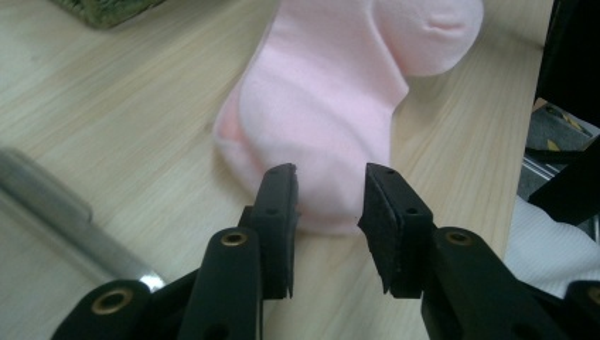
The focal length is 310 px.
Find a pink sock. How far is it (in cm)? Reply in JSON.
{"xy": [319, 91], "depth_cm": 14.8}
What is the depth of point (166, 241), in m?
0.115
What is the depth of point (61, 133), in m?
0.125
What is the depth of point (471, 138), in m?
0.186
